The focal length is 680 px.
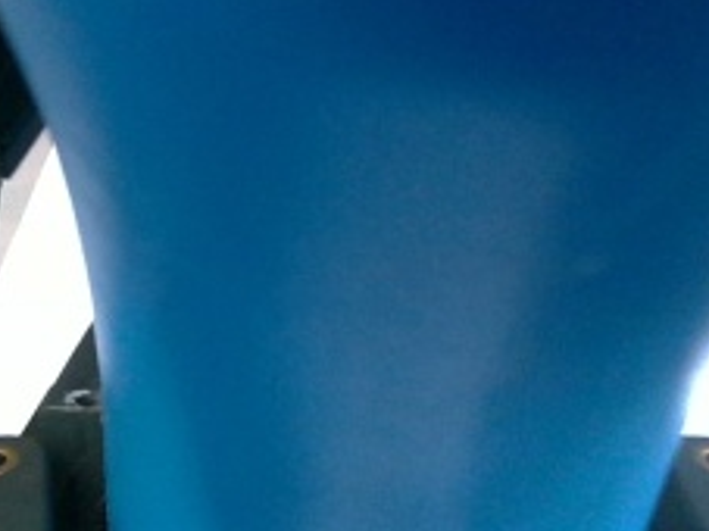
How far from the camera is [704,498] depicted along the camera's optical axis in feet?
0.24

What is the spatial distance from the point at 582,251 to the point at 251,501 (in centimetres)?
3.5

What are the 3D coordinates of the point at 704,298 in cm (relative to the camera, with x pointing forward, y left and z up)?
(5.4, -2.5, -0.3)

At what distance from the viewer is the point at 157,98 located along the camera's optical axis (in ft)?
0.14

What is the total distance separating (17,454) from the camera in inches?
2.83

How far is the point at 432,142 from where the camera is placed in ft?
0.14

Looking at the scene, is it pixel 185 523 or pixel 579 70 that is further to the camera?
pixel 185 523

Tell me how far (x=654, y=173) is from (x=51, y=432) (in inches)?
2.84

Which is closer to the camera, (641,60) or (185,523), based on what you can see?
(641,60)

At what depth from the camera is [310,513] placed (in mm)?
59

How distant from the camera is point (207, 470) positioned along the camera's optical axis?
59 millimetres

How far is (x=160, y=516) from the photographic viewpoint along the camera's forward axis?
0.06 m

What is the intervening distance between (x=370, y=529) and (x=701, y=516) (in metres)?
0.04

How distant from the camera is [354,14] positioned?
0.127ft

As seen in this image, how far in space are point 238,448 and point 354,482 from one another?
0.41 inches

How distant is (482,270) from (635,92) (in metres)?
0.01

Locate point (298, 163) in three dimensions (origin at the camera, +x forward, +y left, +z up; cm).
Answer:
(4.4, 0.4, 0.6)

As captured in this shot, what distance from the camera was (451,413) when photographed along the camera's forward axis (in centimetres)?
5.4

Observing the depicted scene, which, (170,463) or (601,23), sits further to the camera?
(170,463)

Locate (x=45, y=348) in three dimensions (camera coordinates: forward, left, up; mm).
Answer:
(229, 111, -29)

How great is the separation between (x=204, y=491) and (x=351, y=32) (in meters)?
0.04
